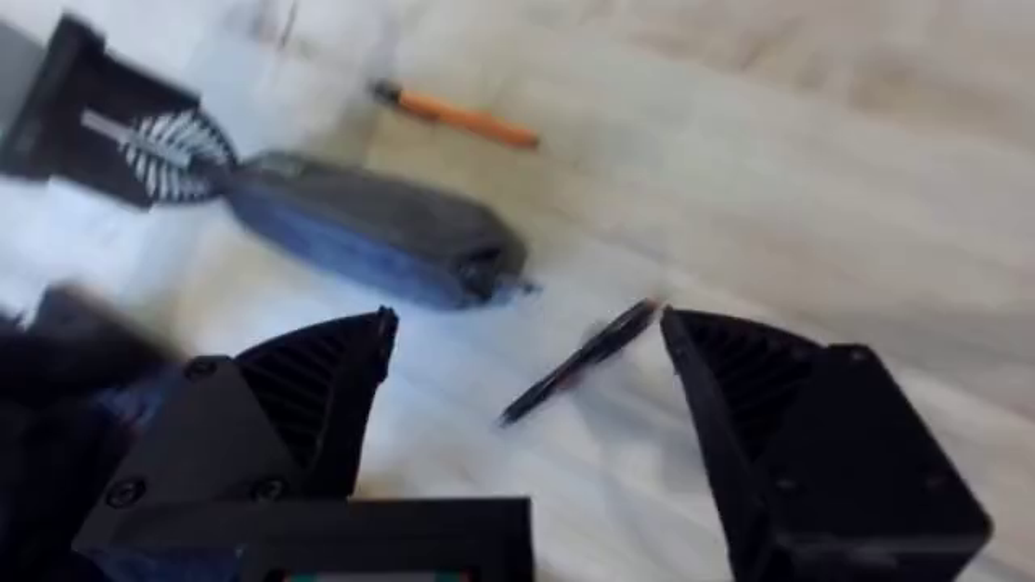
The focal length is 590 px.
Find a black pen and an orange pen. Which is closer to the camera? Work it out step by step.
Black pen: at (623, 330), depth ≈ 39.2 cm
Orange pen: at (408, 99), depth ≈ 45.6 cm
Depths: 39.2 < 45.6
Answer: black pen
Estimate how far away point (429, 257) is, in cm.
35.4
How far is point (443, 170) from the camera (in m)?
0.449
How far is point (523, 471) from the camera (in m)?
0.415
